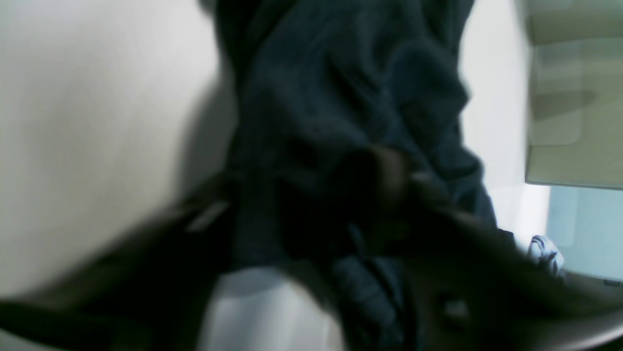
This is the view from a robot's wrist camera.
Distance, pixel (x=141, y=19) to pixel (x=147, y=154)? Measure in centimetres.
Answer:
Approximately 4.0 centimetres.
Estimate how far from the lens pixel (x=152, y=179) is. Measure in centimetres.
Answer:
Approximately 8.2 centimetres.
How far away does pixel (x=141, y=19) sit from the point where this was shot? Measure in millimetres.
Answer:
Estimated at 78 millimetres.
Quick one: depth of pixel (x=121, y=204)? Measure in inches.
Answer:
I'd estimate 3.1 inches.
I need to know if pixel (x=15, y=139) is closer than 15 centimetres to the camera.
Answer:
Yes.
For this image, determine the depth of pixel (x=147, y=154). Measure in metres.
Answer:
Its depth is about 0.082 metres.
